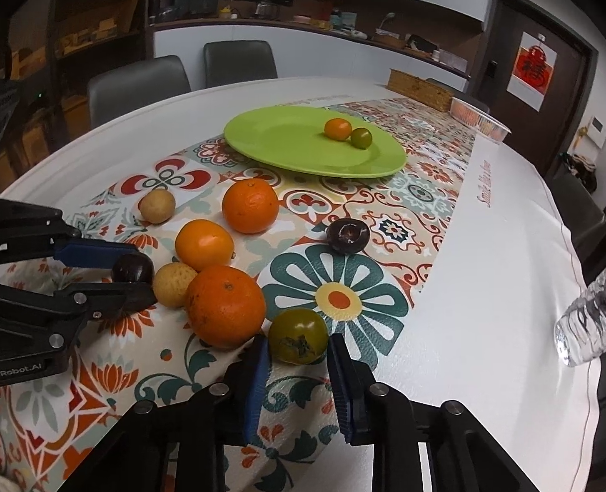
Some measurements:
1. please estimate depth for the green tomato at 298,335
The range from the camera to the green tomato at 298,335 is 10.6 centimetres.
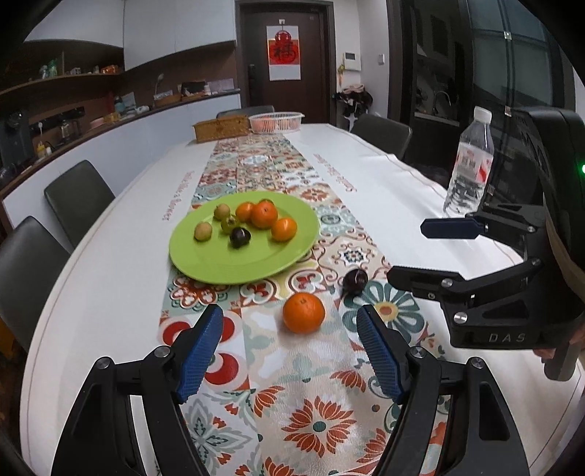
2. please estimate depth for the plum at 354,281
The range from the camera to the plum at 354,281 is 22.9 centimetres.
